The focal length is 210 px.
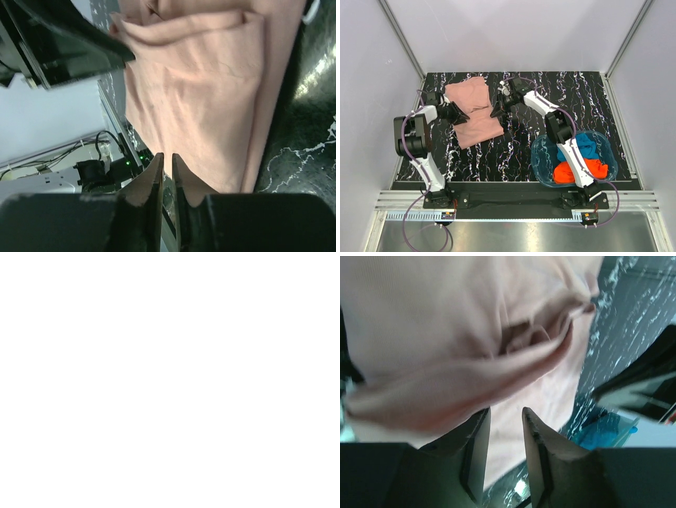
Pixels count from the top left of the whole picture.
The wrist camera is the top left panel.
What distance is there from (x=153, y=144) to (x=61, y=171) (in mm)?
332

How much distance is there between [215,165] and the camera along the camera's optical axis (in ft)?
0.549

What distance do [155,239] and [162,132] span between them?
0.570ft

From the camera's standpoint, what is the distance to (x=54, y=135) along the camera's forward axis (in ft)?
2.572

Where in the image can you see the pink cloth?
(199, 95)

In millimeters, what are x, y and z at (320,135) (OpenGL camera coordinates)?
(79, -4, -107)

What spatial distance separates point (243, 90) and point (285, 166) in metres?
0.058

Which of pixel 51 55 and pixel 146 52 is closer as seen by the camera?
pixel 146 52

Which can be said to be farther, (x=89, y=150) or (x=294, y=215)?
(x=89, y=150)

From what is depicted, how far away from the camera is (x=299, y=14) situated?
0.094m

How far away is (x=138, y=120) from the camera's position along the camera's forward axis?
0.996 ft

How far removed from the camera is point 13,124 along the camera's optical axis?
2.141 feet

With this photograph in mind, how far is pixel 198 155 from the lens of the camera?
0.185m

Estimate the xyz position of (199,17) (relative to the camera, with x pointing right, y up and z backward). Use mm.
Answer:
(18, 68, -127)

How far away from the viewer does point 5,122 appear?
63.4 cm

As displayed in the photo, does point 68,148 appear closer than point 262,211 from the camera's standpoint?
No

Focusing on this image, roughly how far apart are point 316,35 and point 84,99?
2.371 ft

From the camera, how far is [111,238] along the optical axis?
30 millimetres
